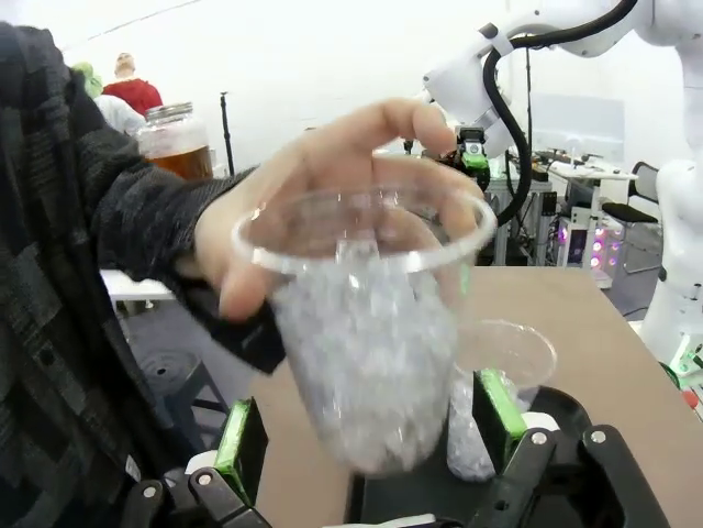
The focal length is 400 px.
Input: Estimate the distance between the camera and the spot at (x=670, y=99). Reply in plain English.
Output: It's about 2.70 metres away.
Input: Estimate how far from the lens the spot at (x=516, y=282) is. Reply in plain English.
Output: Estimated at 0.72 metres.
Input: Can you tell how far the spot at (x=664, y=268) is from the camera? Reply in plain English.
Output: About 0.60 metres.
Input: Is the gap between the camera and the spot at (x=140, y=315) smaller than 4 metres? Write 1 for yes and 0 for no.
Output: 1
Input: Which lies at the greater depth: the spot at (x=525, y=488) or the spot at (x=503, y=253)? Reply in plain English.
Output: Probably the spot at (x=503, y=253).
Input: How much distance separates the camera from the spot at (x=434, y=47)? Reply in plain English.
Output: It's about 3.07 metres away.
